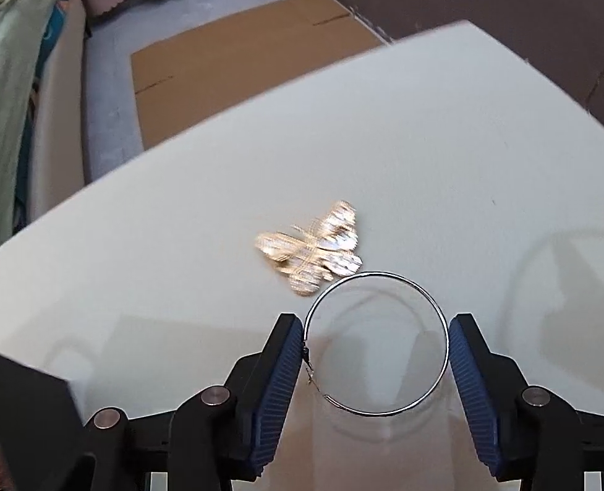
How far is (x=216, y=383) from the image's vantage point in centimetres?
13.3

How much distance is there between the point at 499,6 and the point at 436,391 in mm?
673

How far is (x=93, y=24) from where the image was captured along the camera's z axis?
1.170m

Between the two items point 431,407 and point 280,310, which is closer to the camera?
point 431,407

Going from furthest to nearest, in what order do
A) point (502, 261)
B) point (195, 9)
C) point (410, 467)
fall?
point (195, 9) → point (502, 261) → point (410, 467)

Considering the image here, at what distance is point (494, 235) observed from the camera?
0.480 ft

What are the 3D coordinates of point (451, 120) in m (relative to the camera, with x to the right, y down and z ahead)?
(0.075, -0.064, 0.177)

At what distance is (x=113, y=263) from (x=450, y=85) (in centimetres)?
19.9

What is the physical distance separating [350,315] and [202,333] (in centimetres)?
5.8

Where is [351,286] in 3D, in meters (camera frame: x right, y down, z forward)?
(0.019, 0.016, 0.145)

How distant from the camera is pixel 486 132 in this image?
0.171 metres

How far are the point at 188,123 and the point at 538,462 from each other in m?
0.881

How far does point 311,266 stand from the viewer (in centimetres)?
15.0

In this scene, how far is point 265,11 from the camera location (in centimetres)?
102.6

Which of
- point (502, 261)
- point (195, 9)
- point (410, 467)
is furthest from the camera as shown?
point (195, 9)

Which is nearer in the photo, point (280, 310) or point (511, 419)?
point (511, 419)

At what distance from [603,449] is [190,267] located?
15.3 centimetres

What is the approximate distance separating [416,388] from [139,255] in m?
0.128

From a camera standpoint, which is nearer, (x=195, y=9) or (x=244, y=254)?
(x=244, y=254)

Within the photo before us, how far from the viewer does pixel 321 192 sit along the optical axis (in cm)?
16.5

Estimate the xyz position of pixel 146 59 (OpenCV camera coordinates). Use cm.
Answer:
(-48.9, -53.5, 97.8)

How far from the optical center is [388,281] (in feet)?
0.473

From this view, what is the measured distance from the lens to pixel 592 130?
0.536ft
